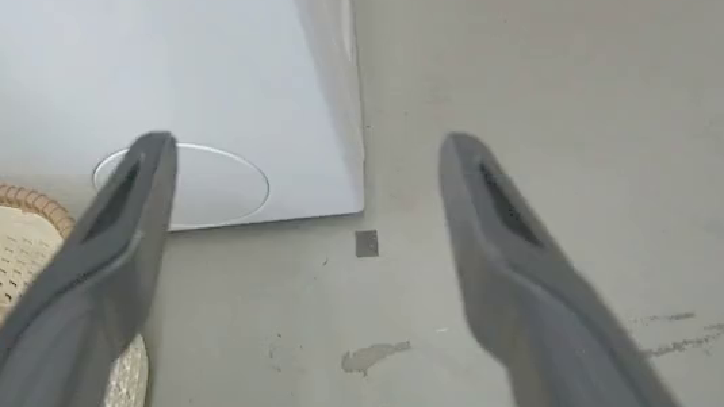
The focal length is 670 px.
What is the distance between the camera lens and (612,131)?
0.515 m

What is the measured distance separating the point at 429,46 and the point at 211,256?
0.258 m

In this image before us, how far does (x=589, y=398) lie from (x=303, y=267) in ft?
1.402

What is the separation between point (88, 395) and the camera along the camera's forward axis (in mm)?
74

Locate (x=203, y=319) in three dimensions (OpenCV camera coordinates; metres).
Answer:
(-0.116, 0.084, 0.487)

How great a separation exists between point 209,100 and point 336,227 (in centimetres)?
18.9

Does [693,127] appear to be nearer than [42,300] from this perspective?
No

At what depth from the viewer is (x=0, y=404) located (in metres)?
0.064

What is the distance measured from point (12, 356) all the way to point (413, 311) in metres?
0.413

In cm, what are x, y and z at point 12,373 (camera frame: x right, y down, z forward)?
(-3.6, 1.8, 6.7)

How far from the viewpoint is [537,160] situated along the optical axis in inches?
20.18

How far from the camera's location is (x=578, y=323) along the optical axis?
0.272ft

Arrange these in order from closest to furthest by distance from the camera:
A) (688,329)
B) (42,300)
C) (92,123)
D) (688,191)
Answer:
(42,300) < (92,123) < (688,329) < (688,191)

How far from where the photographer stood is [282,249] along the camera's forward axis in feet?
1.656

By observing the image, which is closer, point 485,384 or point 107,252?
point 107,252

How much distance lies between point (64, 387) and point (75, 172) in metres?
0.363

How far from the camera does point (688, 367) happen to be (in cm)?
43.2

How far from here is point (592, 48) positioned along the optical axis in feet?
1.812

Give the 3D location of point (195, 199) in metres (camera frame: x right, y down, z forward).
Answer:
(-0.112, -0.003, 0.437)

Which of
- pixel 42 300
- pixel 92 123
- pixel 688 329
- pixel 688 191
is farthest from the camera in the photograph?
pixel 688 191

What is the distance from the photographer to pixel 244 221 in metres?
0.468

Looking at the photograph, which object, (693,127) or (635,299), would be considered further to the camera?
(693,127)

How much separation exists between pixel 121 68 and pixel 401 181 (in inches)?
10.17
